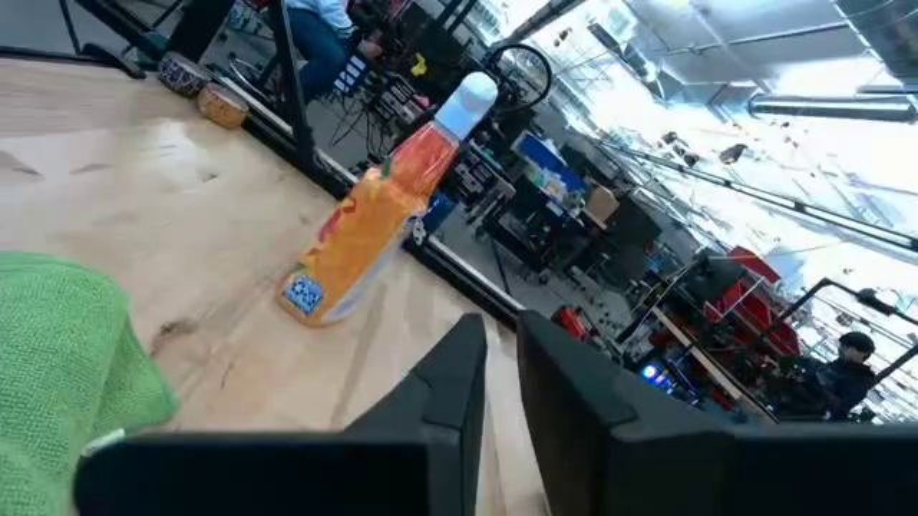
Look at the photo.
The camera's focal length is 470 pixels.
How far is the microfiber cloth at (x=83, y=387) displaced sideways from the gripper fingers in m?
Left by 0.170 metres.
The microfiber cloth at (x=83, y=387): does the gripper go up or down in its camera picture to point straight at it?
Down.
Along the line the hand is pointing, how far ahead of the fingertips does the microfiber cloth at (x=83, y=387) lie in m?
About 0.068 metres.
